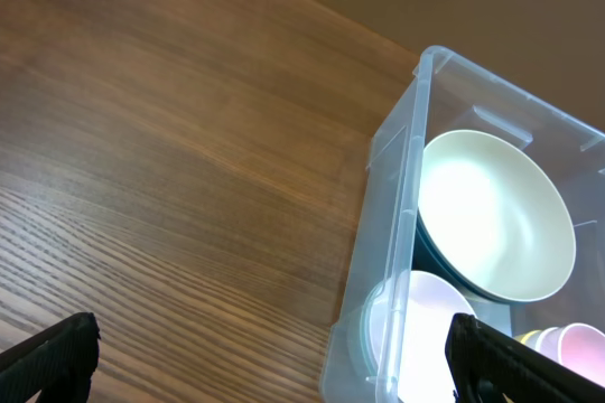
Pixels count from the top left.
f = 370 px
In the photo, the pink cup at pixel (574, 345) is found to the right of the gripper.
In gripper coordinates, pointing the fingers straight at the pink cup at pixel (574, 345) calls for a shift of 23.5 cm to the right and 15.3 cm down.
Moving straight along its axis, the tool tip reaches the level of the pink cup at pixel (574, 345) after 13.5 cm.
